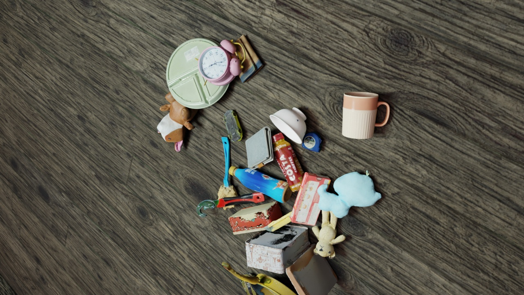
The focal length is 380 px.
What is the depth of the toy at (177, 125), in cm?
129.6
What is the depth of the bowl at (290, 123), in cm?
105.8
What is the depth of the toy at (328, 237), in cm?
108.2
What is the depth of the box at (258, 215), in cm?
120.4
